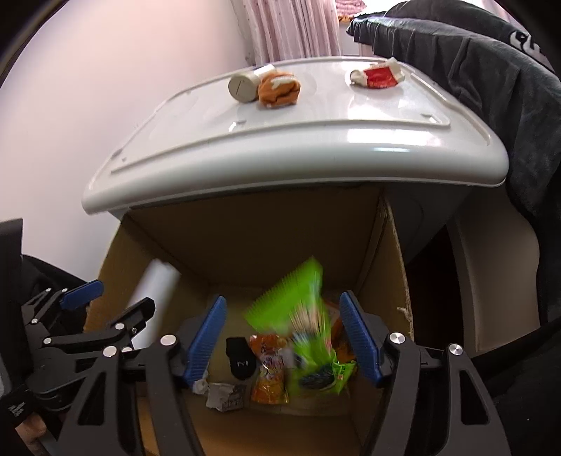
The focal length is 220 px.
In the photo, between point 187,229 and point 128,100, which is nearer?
point 187,229

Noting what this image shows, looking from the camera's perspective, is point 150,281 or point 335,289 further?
point 335,289

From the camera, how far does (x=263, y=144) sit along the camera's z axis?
0.606 ft

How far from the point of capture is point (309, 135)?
0.584 feet

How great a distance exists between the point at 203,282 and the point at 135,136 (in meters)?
0.372

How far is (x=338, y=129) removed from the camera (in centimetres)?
17.9

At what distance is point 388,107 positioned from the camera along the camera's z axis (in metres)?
0.196

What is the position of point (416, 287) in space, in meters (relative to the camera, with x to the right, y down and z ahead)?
(0.292, 0.097, 0.398)

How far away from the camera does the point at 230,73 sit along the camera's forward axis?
41.5 centimetres

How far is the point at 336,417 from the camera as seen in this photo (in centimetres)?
30.1

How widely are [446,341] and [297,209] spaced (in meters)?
0.411

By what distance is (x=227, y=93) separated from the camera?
32.4 cm

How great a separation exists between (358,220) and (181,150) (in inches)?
8.97

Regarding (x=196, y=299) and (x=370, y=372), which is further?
(x=196, y=299)

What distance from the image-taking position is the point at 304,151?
16.0cm

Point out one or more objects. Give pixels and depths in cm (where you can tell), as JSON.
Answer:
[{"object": "green snack bag", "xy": [302, 316]}, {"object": "red-and-white wrapper", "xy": [379, 77], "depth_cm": 23.0}, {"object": "orange crumpled wrapper", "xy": [279, 89], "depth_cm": 21.1}, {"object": "beige round cap", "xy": [242, 88], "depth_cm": 24.7}]

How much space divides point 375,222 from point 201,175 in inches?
7.35

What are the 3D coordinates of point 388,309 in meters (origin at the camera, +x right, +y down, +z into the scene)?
(0.099, 0.063, 0.178)
